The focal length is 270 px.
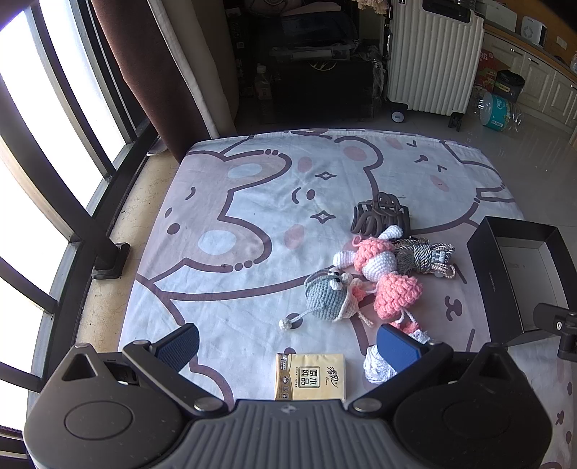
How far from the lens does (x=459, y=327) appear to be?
0.295 meters

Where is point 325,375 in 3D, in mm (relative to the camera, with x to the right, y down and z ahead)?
(39, 116, 262)

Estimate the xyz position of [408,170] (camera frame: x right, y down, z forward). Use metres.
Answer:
(0.232, -0.178, 0.459)

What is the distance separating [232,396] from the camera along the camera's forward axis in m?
0.283

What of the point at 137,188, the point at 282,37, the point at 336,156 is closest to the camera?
the point at 336,156

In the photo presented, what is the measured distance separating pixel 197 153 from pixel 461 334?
60.0cm

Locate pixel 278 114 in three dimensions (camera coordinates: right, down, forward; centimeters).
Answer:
(-3.2, -50.3, 81.0)

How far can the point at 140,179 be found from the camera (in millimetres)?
621

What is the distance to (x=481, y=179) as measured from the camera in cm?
44.1

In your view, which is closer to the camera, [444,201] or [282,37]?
[444,201]

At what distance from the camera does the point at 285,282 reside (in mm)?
353

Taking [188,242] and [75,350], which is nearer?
[75,350]

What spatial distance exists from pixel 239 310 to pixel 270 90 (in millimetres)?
745

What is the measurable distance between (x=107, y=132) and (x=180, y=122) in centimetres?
17.9

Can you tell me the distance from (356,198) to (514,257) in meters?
0.301

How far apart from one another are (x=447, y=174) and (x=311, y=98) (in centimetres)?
53.1

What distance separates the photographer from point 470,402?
52 mm

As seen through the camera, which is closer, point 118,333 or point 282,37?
point 118,333

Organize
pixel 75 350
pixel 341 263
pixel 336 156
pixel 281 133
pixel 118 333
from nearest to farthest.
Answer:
pixel 75 350, pixel 341 263, pixel 118 333, pixel 336 156, pixel 281 133

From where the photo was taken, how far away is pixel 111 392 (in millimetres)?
56

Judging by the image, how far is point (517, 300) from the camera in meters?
0.300

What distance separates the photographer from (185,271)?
1.251 feet

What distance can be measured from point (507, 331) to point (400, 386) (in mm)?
306
